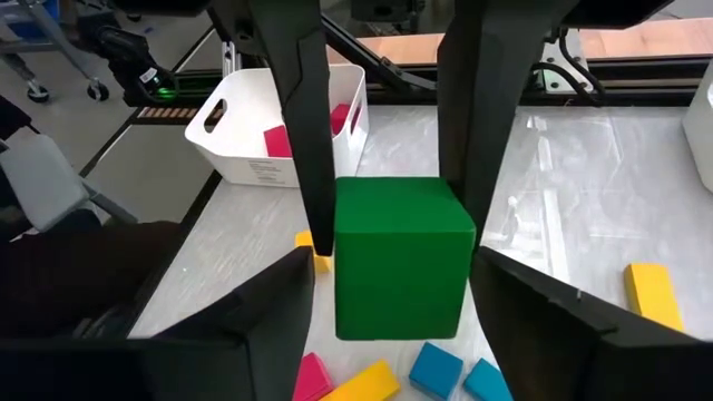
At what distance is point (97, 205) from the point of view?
0.898 m

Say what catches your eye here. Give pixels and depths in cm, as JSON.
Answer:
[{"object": "bigger green cube", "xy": [402, 262], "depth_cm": 7.7}]

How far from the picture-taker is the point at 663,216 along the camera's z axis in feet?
1.090

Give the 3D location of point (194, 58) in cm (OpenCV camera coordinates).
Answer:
(-87.5, -76.7, 194.8)

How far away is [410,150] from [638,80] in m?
0.298

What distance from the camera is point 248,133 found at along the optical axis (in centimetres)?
51.8

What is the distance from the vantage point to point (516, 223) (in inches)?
14.07

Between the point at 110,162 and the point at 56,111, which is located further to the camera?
the point at 56,111

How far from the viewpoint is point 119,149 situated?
181.4 centimetres

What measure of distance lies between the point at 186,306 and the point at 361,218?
35.5 centimetres

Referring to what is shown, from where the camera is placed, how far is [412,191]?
91mm

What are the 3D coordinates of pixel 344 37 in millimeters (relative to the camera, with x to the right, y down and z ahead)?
(-15, -210, 465)

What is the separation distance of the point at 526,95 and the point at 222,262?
1.369ft

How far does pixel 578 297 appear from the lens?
7.0 cm

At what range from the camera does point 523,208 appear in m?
0.366

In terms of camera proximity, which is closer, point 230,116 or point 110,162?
point 230,116
